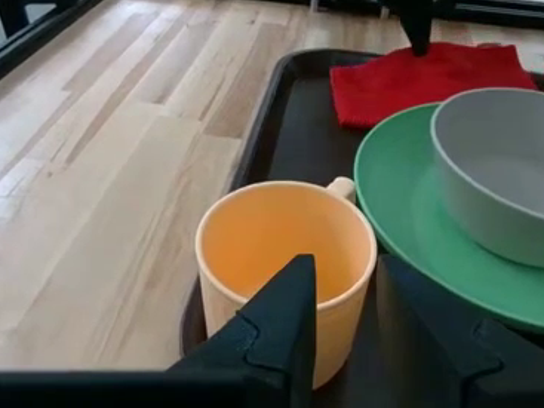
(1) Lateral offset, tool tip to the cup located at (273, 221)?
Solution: Left 31 mm.
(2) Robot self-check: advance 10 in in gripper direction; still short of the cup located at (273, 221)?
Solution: Nope.
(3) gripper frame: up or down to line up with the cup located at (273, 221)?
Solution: Down.
